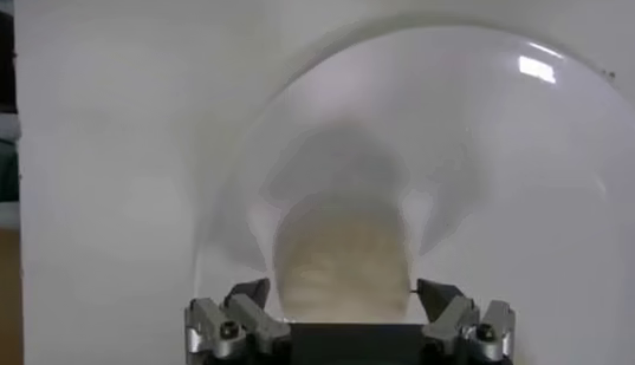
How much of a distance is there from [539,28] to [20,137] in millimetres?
354

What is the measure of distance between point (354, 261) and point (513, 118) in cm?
14.1

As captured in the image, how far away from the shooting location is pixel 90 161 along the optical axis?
0.25 metres

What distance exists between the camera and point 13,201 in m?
0.75

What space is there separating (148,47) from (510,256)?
10.89 inches

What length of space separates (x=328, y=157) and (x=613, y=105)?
18.5 cm

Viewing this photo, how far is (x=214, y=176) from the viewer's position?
0.25m

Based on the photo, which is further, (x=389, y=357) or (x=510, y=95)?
(x=510, y=95)

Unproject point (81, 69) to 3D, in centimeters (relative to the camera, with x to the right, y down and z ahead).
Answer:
(-15.3, -7.3, 25.6)

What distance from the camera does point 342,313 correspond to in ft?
0.83

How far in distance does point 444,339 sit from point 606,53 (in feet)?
0.82

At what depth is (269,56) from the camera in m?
0.26

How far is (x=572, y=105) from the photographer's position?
0.25 meters

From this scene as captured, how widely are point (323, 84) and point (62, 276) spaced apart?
20.4cm

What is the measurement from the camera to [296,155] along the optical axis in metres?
0.24

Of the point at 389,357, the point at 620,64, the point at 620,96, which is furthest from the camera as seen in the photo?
the point at 620,64

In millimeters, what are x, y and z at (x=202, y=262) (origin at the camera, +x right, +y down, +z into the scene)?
(-69, 49, 234)

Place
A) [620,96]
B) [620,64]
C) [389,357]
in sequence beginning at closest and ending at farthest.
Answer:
1. [389,357]
2. [620,96]
3. [620,64]

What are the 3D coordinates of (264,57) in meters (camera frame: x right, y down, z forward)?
(-0.035, -0.083, 0.259)

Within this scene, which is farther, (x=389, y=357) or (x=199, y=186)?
(x=199, y=186)

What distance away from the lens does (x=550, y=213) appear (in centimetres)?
25.5

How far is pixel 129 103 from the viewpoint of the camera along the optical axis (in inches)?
10.03
